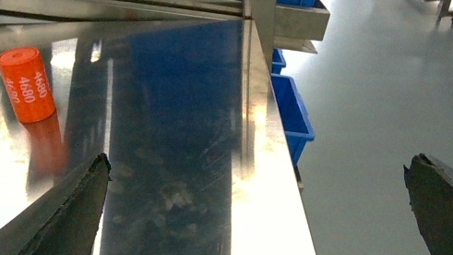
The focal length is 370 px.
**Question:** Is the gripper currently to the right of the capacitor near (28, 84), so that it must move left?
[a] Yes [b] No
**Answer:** [a] Yes

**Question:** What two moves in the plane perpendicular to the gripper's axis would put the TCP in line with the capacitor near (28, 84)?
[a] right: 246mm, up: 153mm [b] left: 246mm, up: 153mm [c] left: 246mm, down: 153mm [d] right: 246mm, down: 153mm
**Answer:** [c] left: 246mm, down: 153mm

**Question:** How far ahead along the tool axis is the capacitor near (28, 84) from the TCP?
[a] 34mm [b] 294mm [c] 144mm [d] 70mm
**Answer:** [b] 294mm

